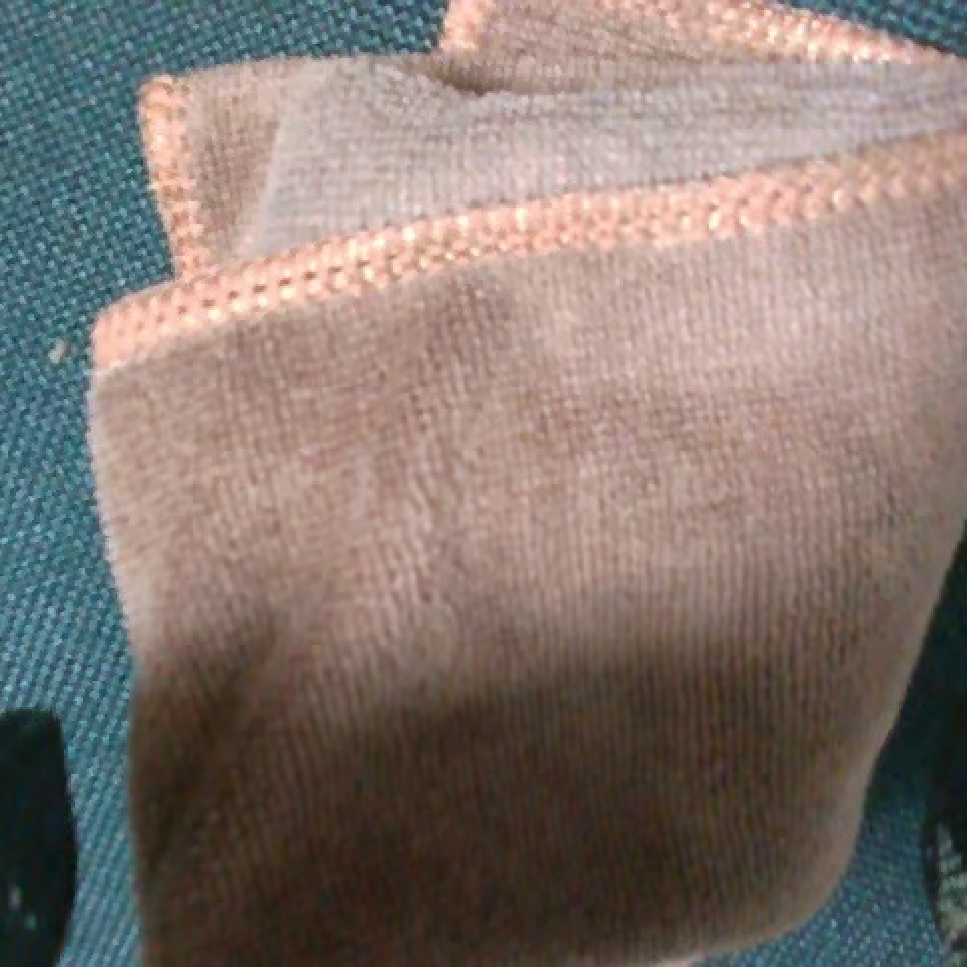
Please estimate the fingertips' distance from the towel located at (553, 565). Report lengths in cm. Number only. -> 2.4
